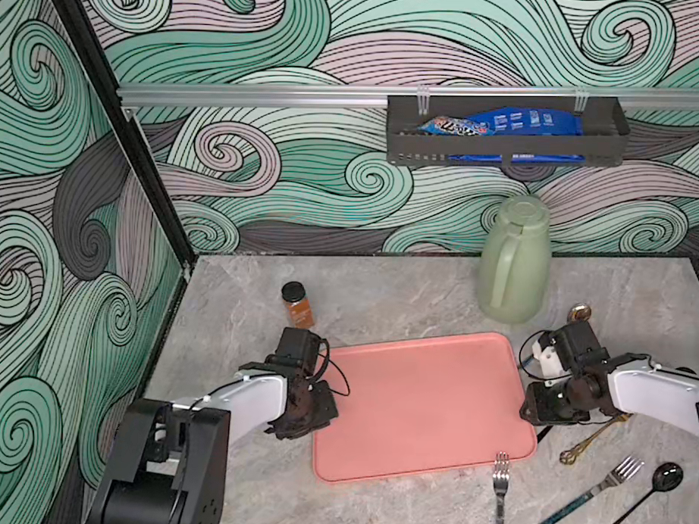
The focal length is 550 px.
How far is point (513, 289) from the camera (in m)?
1.008
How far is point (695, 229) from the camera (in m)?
1.227
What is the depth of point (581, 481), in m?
0.908
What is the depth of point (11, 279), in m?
0.752
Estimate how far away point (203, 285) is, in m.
1.183
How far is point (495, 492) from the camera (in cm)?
89.3
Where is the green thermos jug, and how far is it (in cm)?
(515, 257), 94.9 cm
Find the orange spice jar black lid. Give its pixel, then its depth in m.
(293, 291), 1.040 m
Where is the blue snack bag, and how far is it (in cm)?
(502, 121), 94.3 cm
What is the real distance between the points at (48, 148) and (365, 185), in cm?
54.3
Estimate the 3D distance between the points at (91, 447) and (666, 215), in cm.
120.8
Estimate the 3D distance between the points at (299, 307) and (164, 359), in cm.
28.6
